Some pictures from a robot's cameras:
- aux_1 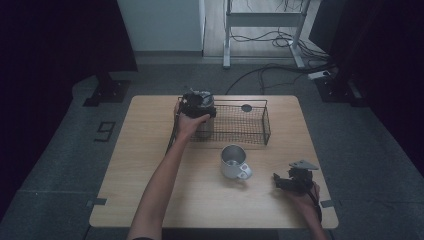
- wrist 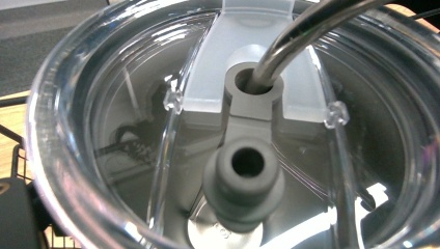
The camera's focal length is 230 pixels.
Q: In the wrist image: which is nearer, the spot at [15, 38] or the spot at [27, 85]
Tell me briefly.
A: Looks like the spot at [27, 85].
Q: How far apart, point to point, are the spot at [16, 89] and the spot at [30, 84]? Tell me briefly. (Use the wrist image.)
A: My estimate is 61 millimetres.
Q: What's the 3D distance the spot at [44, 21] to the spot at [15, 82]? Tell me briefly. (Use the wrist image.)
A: Looks like 466 millimetres.
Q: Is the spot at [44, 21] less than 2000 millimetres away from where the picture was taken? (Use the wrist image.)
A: yep
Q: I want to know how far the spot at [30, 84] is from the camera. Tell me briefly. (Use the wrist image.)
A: 1060 millimetres.
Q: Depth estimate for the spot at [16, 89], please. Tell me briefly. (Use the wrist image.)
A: Roughly 1040 millimetres.
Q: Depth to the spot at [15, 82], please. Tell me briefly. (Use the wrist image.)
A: About 1060 millimetres.
